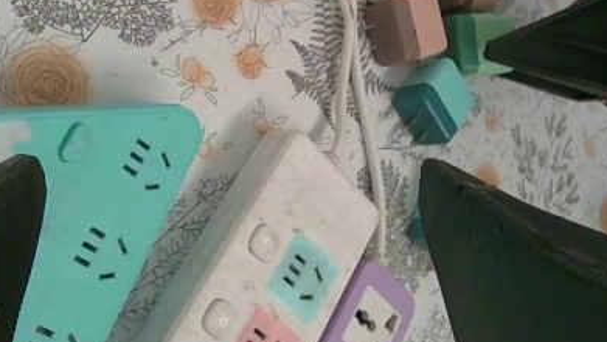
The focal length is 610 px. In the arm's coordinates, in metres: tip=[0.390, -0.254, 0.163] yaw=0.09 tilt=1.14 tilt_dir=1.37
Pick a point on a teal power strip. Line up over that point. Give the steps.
Teal power strip: pixel (117, 162)
Going straight down, the gripper lands at: (82, 185)
Error right in the image ≈ 0.016 m
Error up in the image ≈ 0.010 m
Image right, in the arm's axes = (cos(yaw), sin(yaw)) = (cos(0.09), sin(0.09)) = (0.996, 0.090)
Image up, in the arm's axes = (-sin(yaw), cos(yaw)) = (-0.090, 0.996)
Move = error right × image right + error up × image up = 0.016 × (0.996, 0.090) + 0.010 × (-0.090, 0.996) = (0.015, 0.011) m
New position = tip + move = (0.390, -0.254) + (0.015, 0.011) = (0.405, -0.243) m
Length of the move = √(0.015² + 0.011²) = 0.019 m
Lined up already (within 0.02 m)? 0.019 < 0.02, so yes
